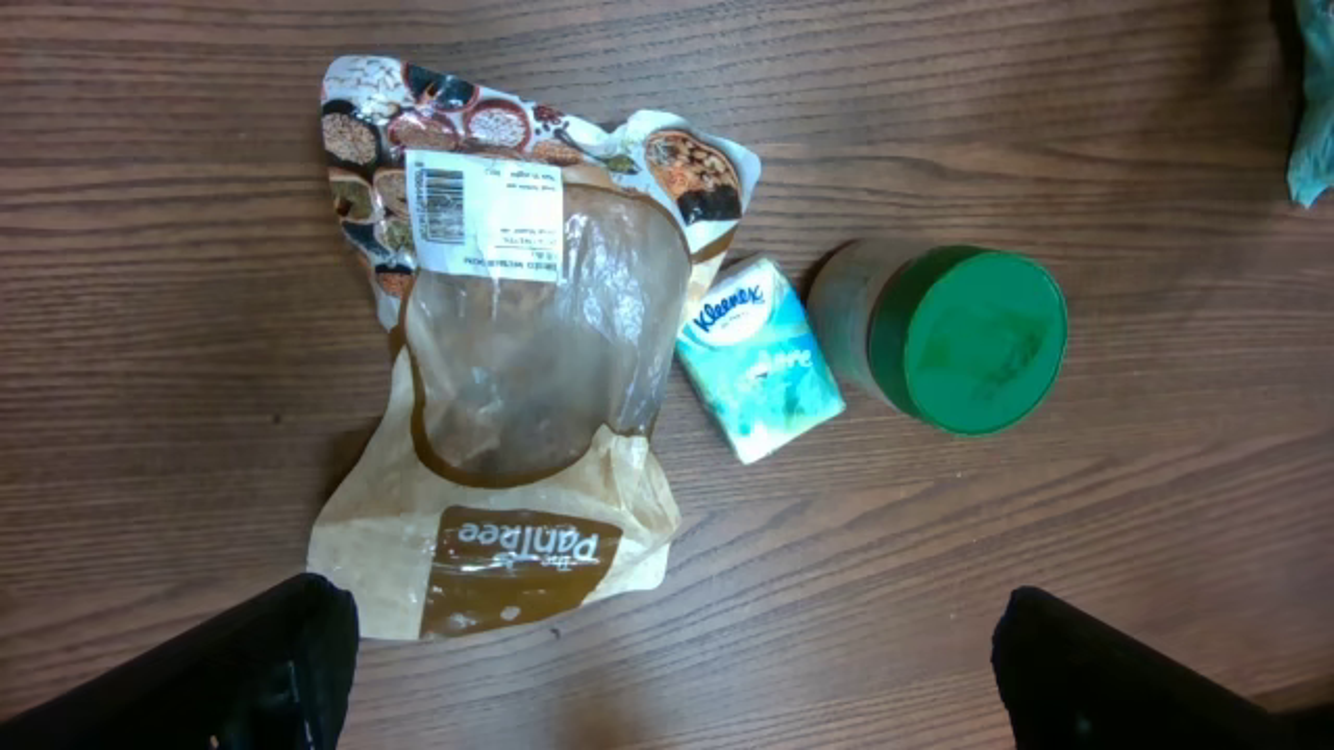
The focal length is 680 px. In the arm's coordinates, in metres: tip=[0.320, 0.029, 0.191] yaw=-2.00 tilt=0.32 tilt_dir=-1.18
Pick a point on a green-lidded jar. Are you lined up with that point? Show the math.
Green-lidded jar: pixel (943, 323)
Spot straight below the gripper: (570, 372)
Gap right in the picture ≈ 0.123 m
Gap up in the picture ≈ 0.022 m
Picture right, in the arm's axes = (cos(yaw), sin(yaw)) = (cos(-2.00), sin(-2.00)) = (-0.416, -0.909)
Picture up, in the arm's axes = (-sin(yaw), cos(yaw)) = (0.909, -0.416)
Move = gap right × picture right + gap up × picture up = 0.123 × (-0.416, -0.909) + 0.022 × (0.909, -0.416) = (-0.031, -0.121) m
Target = tip + move = (0.320, 0.029) + (-0.031, -0.121) = (0.289, -0.092) m
Length of the move = √((-0.031)² + (-0.121)²) = 0.125 m
Lined up (within 0.02 m)? 0.125 ≥ 0.02, so no
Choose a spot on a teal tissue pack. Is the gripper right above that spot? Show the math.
Teal tissue pack: pixel (747, 351)
Spot straight below the gripper: (570, 372)
Gap right in the picture ≈ 0.072 m
Gap up in the picture ≈ 0.003 m
Picture right, in the arm's axes = (cos(yaw), sin(yaw)) = (cos(-2.00), sin(-2.00)) = (-0.416, -0.909)
Picture up, in the arm's axes = (-sin(yaw), cos(yaw)) = (0.909, -0.416)
Move = gap right × picture right + gap up × picture up = 0.072 × (-0.416, -0.909) + 0.003 × (0.909, -0.416) = (-0.027, -0.067) m
Target = tip + move = (0.320, 0.029) + (-0.027, -0.067) = (0.293, -0.038) m
Length of the move = √((-0.027)² + (-0.067)²) = 0.072 m
Lined up (within 0.02 m)? 0.072 ≥ 0.02, so no
